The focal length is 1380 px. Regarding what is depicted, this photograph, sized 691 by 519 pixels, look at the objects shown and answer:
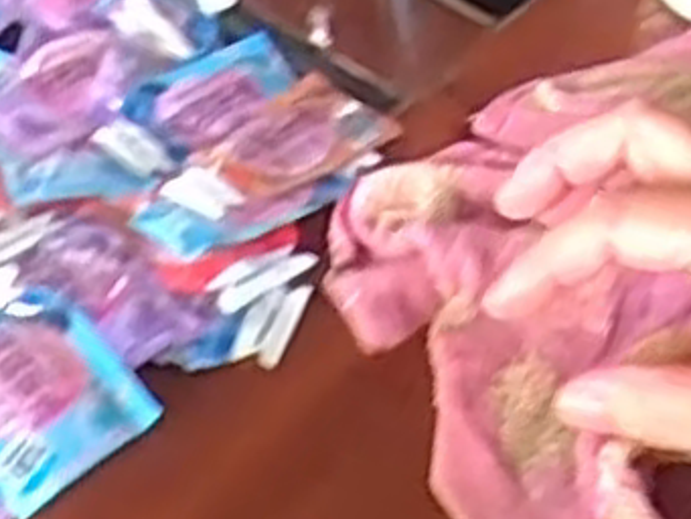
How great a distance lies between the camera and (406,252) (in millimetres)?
429

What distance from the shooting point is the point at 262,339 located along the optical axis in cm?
43.1

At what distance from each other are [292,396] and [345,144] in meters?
0.100

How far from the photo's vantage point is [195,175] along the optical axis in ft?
1.544

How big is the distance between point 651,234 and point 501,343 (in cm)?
7.0

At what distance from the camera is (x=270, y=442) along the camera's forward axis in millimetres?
412

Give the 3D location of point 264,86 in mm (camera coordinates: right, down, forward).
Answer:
(-29, -64, 512)

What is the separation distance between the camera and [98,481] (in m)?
0.403

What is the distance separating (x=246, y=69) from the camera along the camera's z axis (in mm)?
511

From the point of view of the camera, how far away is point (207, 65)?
0.512m

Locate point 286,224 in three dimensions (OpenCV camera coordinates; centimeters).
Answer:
(-1.9, -1.1, 45.0)

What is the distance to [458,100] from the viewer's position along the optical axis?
0.499 m

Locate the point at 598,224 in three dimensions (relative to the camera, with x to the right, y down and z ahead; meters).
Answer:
(0.068, -0.010, 0.368)

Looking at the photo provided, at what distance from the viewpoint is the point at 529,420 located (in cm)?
40.2

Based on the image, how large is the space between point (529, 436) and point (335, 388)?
2.44 inches

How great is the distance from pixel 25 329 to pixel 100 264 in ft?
0.111
